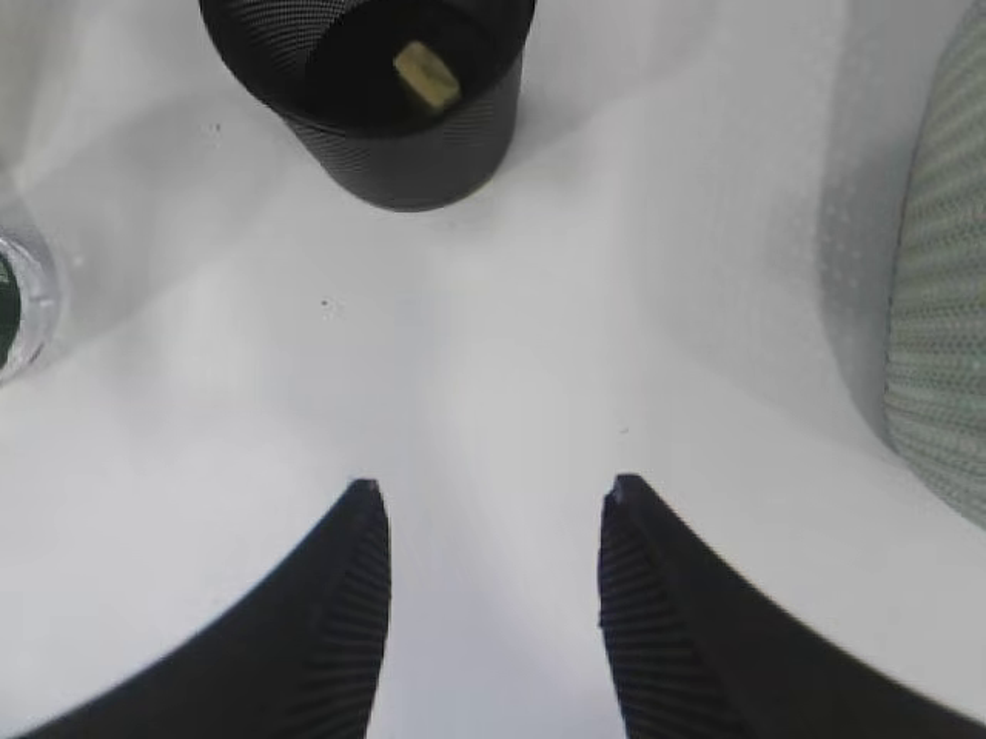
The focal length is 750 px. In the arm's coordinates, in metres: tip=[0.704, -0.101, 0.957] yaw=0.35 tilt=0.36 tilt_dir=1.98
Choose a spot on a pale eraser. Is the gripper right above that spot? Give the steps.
Pale eraser: pixel (425, 76)
Where the gripper would land: (491, 378)
Error right in the image: about -0.020 m
Error up in the image: about 0.104 m
Image right, in the arm's axes = (cos(yaw), sin(yaw)) = (cos(0.35), sin(0.35)) = (0.939, 0.343)
Image up, in the arm's axes = (-sin(yaw), cos(yaw)) = (-0.343, 0.939)
Move = error right * image right + error up * image up = -0.020 * (0.939, 0.343) + 0.104 * (-0.343, 0.939) = (-0.054, 0.091) m
Goal = tip + move = (0.704, -0.101) + (-0.054, 0.091) = (0.650, -0.010) m
Length of the move = sqrt((-0.054)^2 + 0.091^2) = 0.106 m
Lined up (within 0.02 m)? 0.106 >= 0.02, so no
